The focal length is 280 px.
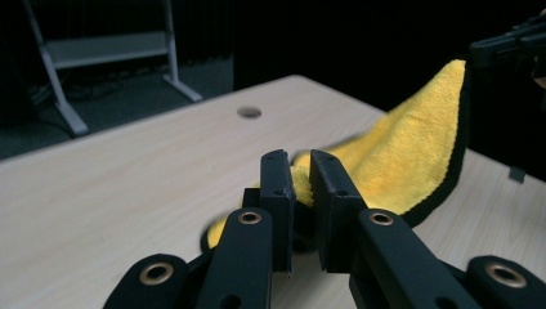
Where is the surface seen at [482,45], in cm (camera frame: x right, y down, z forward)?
(23.0, -12.0, 30.5)

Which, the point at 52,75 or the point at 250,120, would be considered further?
the point at 52,75

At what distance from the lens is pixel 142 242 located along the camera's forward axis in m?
0.300

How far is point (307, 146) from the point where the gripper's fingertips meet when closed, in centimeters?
37.5

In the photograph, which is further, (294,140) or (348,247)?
(294,140)

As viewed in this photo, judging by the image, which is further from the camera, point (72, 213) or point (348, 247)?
point (72, 213)

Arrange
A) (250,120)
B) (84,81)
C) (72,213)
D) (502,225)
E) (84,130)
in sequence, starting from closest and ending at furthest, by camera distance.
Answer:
(72,213)
(502,225)
(250,120)
(84,130)
(84,81)

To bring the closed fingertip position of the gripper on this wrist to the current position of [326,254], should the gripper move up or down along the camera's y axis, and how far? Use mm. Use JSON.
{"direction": "down", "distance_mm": 20}

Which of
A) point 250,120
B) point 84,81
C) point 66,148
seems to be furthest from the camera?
point 84,81

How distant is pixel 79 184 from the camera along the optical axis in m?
0.359

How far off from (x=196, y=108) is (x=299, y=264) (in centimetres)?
37.2

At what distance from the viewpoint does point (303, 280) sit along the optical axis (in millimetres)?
284

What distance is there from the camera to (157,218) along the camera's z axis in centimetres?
32.8

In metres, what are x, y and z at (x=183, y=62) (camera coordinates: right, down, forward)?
(-0.879, -0.905, 2.733)

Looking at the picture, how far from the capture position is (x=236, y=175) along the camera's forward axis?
40.4 centimetres

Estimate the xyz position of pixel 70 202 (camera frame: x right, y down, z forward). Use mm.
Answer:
(-244, 58, 334)

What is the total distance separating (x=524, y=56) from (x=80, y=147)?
0.581 meters

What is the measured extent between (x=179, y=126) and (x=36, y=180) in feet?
0.694

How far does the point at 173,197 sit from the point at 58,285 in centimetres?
14.0

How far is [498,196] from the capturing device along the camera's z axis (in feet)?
1.405

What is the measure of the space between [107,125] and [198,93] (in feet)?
2.431

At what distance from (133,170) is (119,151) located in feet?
0.183

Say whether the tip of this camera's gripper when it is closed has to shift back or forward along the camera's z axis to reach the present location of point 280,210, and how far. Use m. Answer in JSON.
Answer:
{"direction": "back", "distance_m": 0.044}

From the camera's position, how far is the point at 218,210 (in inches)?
13.74

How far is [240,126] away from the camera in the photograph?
20.21 inches

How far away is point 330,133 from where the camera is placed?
526mm

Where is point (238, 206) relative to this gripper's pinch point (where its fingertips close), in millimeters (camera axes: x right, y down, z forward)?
(-53, 59, 244)
